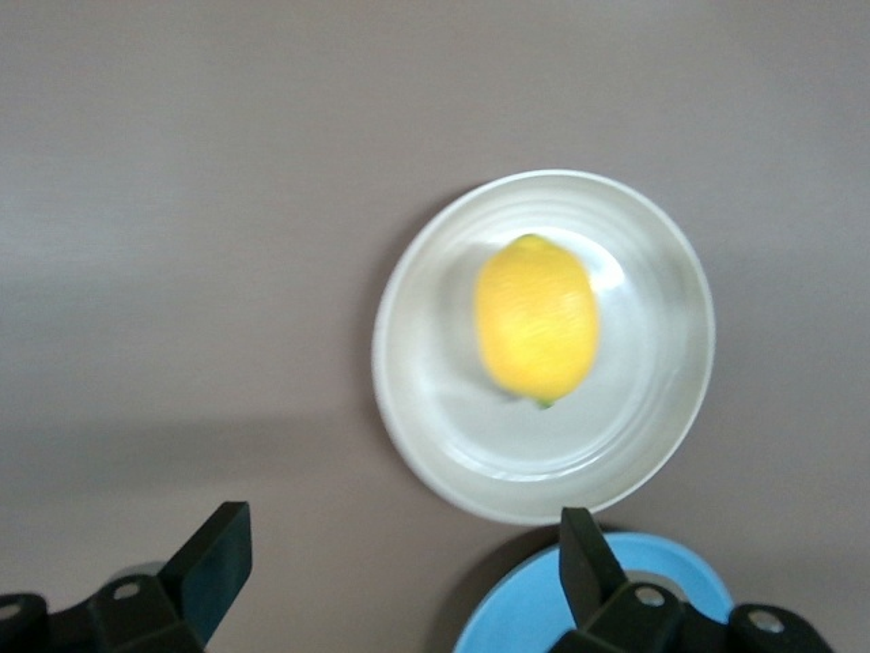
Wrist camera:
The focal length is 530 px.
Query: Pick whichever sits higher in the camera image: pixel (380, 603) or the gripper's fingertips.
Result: the gripper's fingertips
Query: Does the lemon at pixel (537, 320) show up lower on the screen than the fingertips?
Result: no
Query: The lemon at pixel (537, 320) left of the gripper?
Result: no
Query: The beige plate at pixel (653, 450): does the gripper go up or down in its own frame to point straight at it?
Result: down
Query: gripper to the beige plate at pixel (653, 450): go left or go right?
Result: right
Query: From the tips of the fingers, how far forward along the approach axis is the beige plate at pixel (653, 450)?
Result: 150 mm
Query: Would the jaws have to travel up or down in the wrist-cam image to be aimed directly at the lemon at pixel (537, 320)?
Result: up
